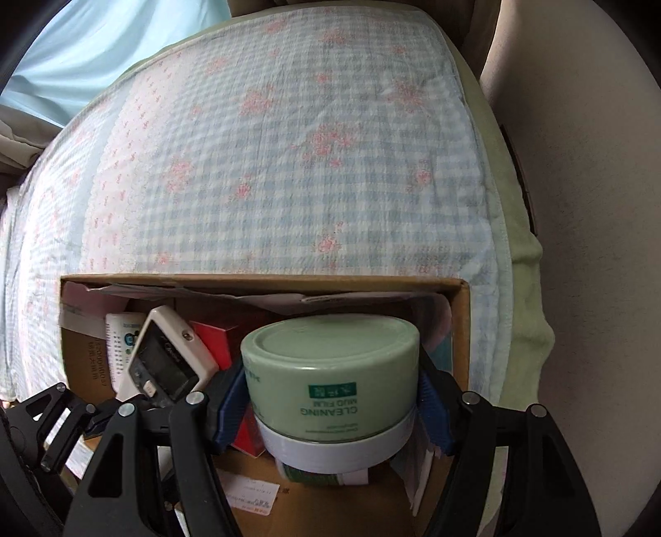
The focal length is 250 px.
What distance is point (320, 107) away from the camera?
0.709 feet

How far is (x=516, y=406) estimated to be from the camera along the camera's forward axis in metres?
0.173

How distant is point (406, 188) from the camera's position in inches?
7.81

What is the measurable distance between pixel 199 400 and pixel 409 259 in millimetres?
169

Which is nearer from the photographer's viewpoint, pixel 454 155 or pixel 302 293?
pixel 302 293

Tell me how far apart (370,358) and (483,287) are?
0.507ft

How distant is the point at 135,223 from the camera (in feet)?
0.773

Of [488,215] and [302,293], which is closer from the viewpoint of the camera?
[302,293]

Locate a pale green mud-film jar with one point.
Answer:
(331, 372)

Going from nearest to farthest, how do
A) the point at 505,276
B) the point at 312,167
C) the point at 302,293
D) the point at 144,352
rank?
the point at 302,293 < the point at 144,352 < the point at 505,276 < the point at 312,167

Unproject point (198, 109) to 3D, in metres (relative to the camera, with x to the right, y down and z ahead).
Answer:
(-0.167, -0.216, 0.239)

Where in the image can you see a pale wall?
[599, 207]

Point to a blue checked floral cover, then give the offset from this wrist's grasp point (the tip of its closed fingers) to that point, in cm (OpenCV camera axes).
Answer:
(269, 165), offset (-5.7, -14.2, 8.7)

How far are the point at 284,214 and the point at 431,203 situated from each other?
12.4 cm

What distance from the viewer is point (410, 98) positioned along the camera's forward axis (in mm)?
206

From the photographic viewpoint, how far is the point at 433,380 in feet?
0.267

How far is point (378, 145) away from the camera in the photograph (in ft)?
0.674

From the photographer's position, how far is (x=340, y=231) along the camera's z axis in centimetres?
20.1

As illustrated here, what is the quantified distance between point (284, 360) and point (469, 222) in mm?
188

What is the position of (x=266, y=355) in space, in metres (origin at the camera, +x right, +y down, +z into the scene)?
(-0.020, 0.023, 0.075)
